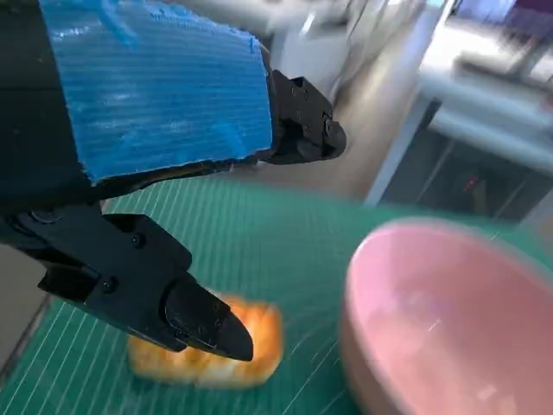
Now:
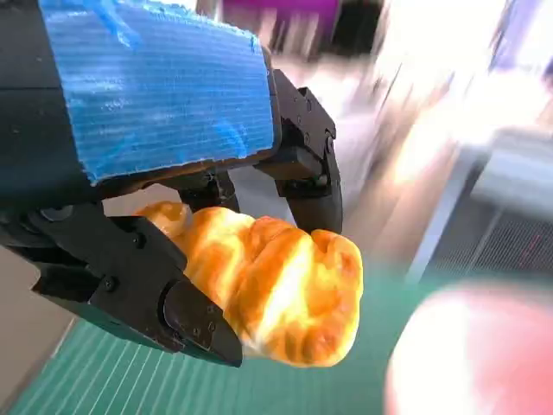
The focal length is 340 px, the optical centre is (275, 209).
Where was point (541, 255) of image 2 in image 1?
[482, 182]
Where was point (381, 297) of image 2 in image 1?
[344, 219]
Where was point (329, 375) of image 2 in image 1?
[302, 279]
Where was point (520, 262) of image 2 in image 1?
[464, 188]
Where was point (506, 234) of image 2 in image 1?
[456, 163]
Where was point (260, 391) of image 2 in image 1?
[248, 292]
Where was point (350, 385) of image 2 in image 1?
[318, 286]
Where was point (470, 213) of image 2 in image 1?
[427, 143]
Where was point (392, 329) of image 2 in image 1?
[352, 245]
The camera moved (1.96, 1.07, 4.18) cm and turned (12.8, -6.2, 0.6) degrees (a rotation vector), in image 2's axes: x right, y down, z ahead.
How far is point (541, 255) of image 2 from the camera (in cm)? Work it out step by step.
In image 1: (482, 182)
Lens distortion: small
With the camera's turn undone = (482, 182) rotated by (-12.8, 6.2, -0.6) degrees = (538, 257)
Shift in x = 538 - 541 = -3 px, too small to triangulate
Estimated depth ~ 118.8 cm
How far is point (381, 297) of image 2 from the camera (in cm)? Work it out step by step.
In image 1: (344, 219)
Lens distortion: small
With the camera's turn undone = (344, 219) rotated by (-12.8, 6.2, -0.6) degrees = (387, 297)
Shift in x = 387 - 381 = 6 px, too small to triangulate
Estimated depth ~ 35.2 cm
